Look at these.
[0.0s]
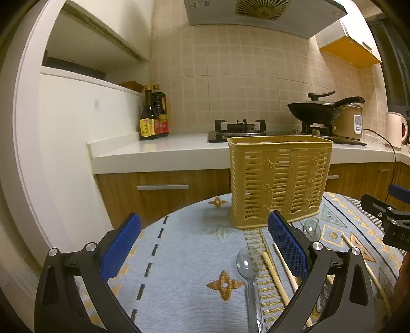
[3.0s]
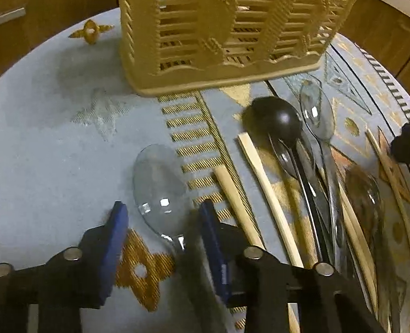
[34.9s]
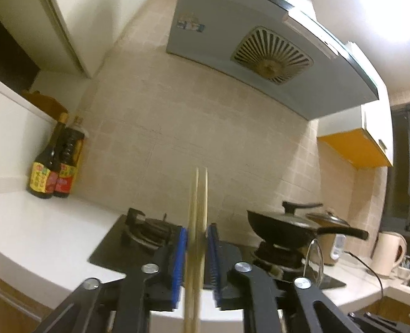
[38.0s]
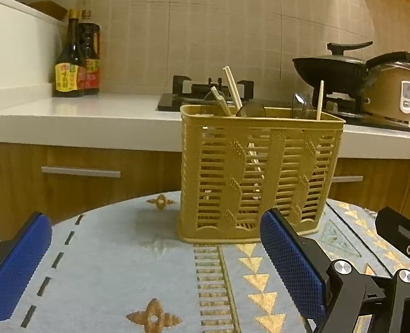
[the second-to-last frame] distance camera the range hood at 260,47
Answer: 66.9 cm, roughly.
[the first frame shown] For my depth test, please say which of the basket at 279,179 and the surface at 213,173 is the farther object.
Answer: The surface at 213,173 is farther.
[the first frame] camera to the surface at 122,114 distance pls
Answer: Depth: 56.3 cm.
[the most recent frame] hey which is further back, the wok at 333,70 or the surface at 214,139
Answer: The wok at 333,70, I'd say.
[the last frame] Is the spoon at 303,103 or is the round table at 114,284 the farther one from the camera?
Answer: Farther: the spoon
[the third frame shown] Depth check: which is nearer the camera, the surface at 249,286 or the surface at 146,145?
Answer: The surface at 249,286, I think.
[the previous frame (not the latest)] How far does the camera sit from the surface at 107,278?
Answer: About 22.3 cm.
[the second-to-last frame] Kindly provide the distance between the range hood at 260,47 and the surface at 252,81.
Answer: Somewhere around 24.5 cm.
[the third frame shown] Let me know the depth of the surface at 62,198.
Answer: Roughly 53.6 cm from the viewpoint.
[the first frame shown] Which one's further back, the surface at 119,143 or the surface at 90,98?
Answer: The more distant is the surface at 119,143.
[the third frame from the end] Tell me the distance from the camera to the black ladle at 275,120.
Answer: The depth is 15.2 cm.
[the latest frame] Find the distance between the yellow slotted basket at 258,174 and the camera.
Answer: Its depth is about 27.2 cm.
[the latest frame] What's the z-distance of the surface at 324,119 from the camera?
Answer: 31.2 cm.
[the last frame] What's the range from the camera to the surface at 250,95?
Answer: The camera is 72.5 cm from the surface at 250,95.
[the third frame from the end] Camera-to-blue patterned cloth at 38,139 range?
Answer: Looks like 13.4 cm.
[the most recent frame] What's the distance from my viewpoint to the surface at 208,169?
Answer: About 26.6 cm.
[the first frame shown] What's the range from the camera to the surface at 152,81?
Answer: That's 83.7 cm.
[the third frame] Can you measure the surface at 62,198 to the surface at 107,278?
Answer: approx 47.7 cm
